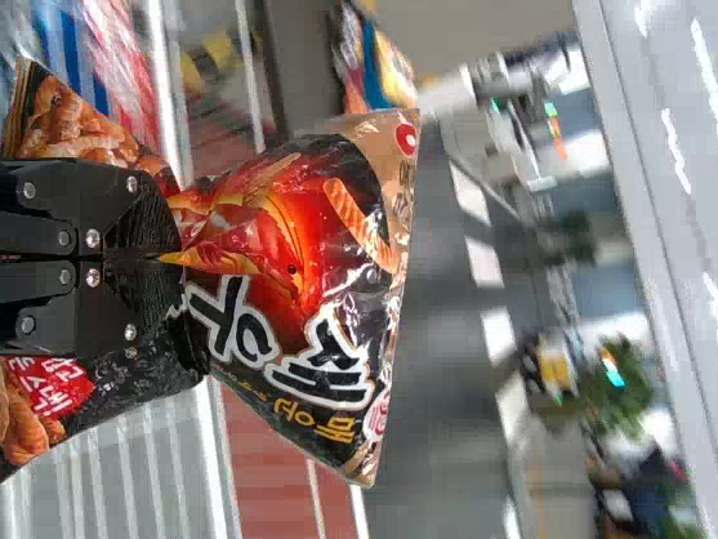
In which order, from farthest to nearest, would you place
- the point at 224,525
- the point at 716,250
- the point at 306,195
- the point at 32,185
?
the point at 224,525
the point at 716,250
the point at 306,195
the point at 32,185

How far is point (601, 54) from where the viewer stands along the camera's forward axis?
11.61 inches

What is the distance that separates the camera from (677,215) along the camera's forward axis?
0.910 feet

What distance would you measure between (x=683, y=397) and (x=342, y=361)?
0.206m

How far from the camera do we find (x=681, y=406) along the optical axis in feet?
0.899

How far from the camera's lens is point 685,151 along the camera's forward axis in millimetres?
277

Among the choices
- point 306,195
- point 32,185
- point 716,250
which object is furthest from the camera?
point 716,250

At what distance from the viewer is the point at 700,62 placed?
27.4 cm

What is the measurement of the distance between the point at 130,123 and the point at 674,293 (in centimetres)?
43.0

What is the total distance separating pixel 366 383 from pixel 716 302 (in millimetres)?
206

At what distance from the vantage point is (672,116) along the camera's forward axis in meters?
0.279

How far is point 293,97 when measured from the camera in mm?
1096

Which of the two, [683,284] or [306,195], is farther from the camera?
[683,284]

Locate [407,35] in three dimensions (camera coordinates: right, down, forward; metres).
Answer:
(0.177, -0.855, 1.824)

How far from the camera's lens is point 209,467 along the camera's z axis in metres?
0.429

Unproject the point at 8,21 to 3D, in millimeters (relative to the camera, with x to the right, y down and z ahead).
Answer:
(-273, -194, 382)

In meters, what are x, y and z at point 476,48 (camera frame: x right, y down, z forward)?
(0.453, -0.860, 1.944)

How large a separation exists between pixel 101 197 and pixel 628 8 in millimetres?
303

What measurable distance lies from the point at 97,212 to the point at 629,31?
0.300 meters

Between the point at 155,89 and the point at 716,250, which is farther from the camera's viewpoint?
the point at 155,89

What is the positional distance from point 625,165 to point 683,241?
0.052 metres

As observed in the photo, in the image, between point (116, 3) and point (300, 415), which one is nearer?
point (300, 415)

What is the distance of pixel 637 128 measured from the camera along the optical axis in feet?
0.941
